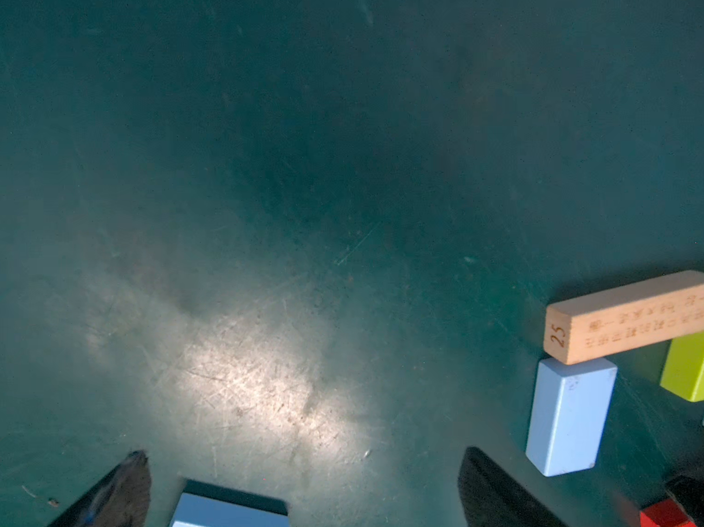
Would you disagree or agree with calling it a mistake to say the light blue block seen at x=573, y=389 is left of the gripper from the camera's view?
Agree.
Pushing it toward the image centre, which direction does the tan block seen at x=647, y=311 go: right or left?
Left.
If the gripper visits the light blue block seen at x=573, y=389 and then comes home, is the homeward part of the trip rightward as seen from the wrist camera?
No.
